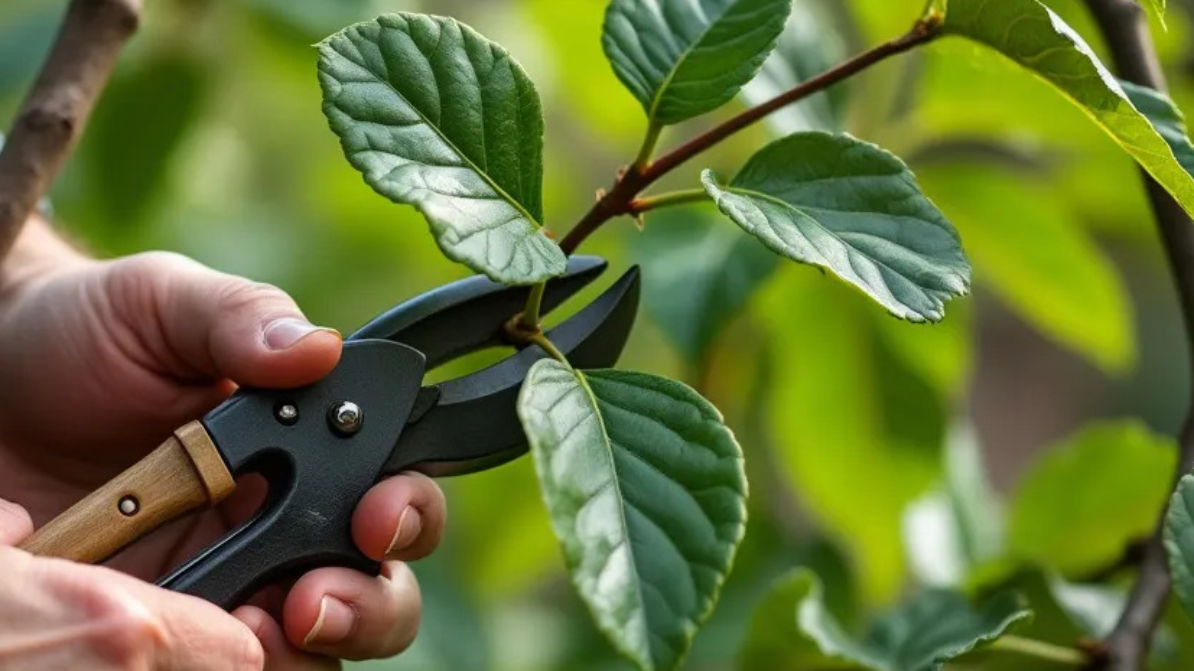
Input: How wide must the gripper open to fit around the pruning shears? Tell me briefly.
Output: The physical width of the pruning shears comes out to 2.0 in.
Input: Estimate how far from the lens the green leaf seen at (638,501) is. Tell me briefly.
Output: Looking through the camera, the green leaf seen at (638,501) is about 21.9 in away.
